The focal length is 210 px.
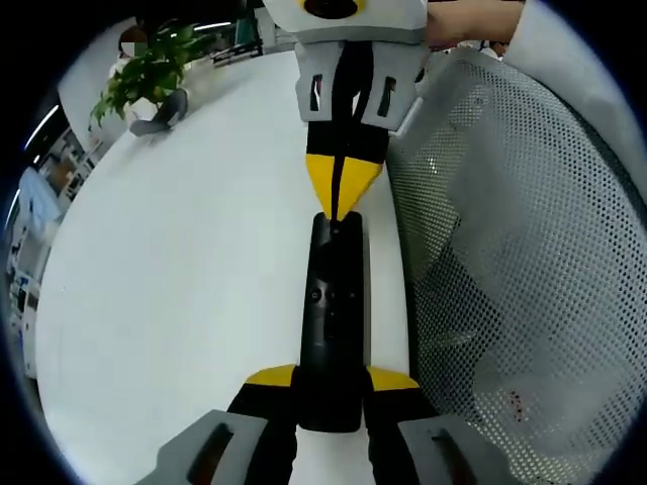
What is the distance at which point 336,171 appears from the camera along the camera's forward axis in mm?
135

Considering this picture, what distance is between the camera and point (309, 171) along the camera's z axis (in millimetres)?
138

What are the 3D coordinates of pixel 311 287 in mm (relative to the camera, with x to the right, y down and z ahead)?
(-14, 17, 135)

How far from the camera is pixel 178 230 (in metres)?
0.183

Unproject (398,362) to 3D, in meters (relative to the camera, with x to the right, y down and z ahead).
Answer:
(0.044, 0.070, 0.131)

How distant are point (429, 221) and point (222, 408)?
231 millimetres

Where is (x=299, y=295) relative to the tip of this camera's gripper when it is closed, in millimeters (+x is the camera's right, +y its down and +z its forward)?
(-23, -25, 28)

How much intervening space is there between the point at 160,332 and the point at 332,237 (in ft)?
0.572

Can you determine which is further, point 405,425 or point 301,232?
point 301,232

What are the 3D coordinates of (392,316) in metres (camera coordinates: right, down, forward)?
(0.042, 0.040, 0.146)

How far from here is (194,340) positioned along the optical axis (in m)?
0.136

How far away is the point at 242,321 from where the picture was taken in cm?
14.3

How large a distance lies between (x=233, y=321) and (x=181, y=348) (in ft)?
0.187

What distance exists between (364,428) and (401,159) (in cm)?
25.3

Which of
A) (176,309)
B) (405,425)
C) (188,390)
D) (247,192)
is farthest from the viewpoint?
(247,192)

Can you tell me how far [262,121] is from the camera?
0.900 ft

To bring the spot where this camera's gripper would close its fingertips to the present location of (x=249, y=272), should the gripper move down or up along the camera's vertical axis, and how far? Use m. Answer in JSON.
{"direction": "up", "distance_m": 0.041}

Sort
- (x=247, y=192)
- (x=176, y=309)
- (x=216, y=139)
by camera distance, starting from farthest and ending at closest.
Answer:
(x=216, y=139)
(x=247, y=192)
(x=176, y=309)

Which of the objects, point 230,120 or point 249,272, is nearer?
point 249,272

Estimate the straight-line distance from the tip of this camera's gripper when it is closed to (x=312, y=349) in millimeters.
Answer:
11

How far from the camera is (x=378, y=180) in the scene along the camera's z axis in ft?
0.660

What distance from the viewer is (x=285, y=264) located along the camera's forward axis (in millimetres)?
163

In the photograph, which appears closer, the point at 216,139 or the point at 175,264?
the point at 175,264

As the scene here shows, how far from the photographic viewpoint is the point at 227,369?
0.416 ft

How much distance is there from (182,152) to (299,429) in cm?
40.8

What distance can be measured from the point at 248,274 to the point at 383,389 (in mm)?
129

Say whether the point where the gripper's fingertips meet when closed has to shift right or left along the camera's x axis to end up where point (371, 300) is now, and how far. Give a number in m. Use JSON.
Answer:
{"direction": "right", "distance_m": 0.029}
